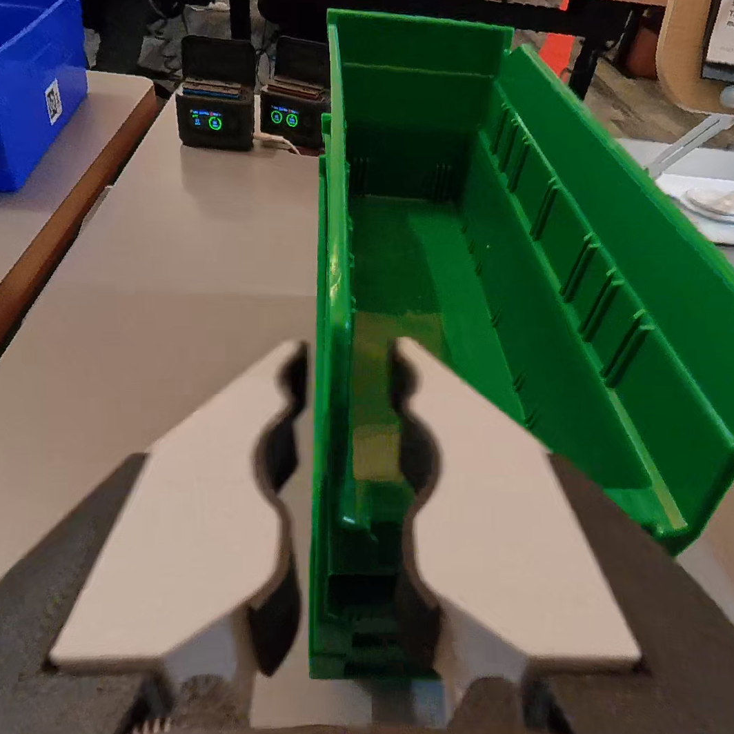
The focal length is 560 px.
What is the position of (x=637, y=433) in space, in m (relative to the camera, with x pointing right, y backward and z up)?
(0.083, -0.169, -0.021)

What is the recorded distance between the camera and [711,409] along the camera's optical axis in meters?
0.143

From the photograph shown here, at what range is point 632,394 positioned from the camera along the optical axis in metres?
0.174

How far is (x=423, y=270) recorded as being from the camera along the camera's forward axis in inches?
12.59

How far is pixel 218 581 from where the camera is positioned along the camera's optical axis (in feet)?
0.231

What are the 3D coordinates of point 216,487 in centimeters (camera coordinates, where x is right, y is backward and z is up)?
(-2.3, -8.6, -1.9)

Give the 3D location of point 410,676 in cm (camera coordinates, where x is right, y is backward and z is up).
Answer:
(1.8, -21.5, -12.4)

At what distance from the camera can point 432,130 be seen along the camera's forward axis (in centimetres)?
34.7

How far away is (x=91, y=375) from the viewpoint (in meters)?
0.336

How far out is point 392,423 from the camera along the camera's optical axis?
239mm

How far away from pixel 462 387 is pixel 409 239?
245 millimetres

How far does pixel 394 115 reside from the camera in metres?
0.342

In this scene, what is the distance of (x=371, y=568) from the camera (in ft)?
0.492
